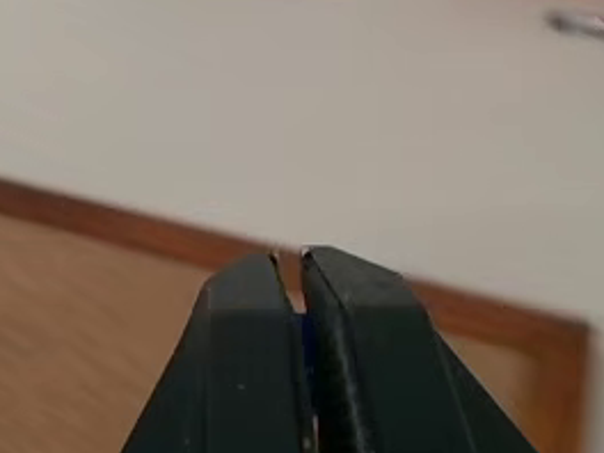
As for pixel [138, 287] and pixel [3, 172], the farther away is pixel [3, 172].
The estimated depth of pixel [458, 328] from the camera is 28.6 cm.
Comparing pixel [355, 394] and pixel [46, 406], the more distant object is pixel [46, 406].
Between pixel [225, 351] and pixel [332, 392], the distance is 1.0 cm.
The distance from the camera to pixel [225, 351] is 7.4 cm.
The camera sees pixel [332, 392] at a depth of 7.6 cm.
